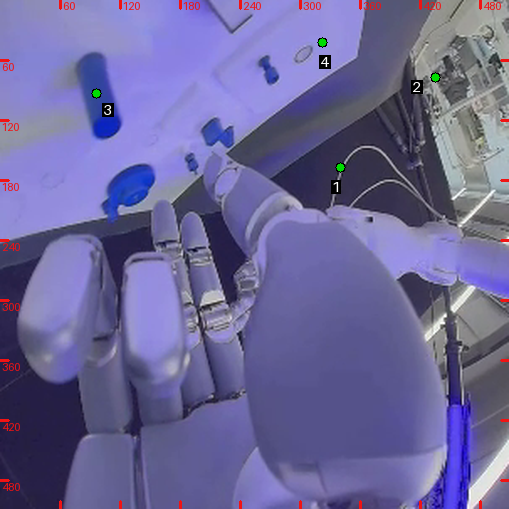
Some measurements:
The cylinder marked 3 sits 9 cm from the camera.
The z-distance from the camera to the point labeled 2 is 216 cm.
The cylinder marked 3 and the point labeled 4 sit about 22 cm from each other.
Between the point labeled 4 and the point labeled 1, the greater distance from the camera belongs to the point labeled 1.
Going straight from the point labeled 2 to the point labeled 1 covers 317 cm.
